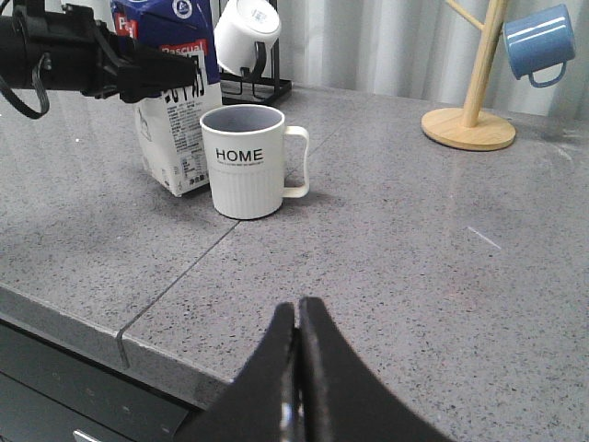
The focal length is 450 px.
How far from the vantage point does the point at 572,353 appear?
1.051ft

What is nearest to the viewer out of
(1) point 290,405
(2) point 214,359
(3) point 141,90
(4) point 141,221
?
(1) point 290,405

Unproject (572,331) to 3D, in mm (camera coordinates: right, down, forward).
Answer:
(207, 90, 337)

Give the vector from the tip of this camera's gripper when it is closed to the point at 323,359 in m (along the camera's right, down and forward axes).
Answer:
(0.003, -0.004, -0.032)

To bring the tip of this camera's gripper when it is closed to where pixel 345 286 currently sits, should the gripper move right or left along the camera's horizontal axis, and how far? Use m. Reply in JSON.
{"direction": "right", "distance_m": 0.042}

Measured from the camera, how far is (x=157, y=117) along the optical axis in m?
0.45

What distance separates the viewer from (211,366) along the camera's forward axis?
1.018 feet

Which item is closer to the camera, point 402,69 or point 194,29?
point 194,29

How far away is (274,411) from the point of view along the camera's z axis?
0.225ft

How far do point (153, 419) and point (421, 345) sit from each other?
0.21 meters

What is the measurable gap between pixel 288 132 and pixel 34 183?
1.029 ft

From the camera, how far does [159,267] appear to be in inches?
15.78

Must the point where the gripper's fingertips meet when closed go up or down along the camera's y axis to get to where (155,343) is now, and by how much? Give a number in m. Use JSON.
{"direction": "down", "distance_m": 0.064}

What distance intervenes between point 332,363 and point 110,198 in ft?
1.55

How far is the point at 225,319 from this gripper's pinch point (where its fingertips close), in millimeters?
243

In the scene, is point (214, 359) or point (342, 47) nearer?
point (214, 359)

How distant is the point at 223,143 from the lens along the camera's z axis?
41.9 cm

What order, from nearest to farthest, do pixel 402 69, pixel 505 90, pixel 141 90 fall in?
pixel 141 90, pixel 505 90, pixel 402 69

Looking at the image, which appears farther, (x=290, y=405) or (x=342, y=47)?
(x=342, y=47)

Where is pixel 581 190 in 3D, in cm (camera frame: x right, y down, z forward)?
(32.8, -2.3, 51.9)

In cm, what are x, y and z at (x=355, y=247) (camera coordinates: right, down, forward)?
(6.0, 3.5, 42.5)

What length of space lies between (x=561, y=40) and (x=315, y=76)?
0.44m

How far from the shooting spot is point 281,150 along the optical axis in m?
0.45

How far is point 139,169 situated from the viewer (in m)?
0.56

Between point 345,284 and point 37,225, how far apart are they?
315 millimetres

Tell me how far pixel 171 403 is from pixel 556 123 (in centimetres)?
66.1

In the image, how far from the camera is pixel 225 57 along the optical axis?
0.70 meters
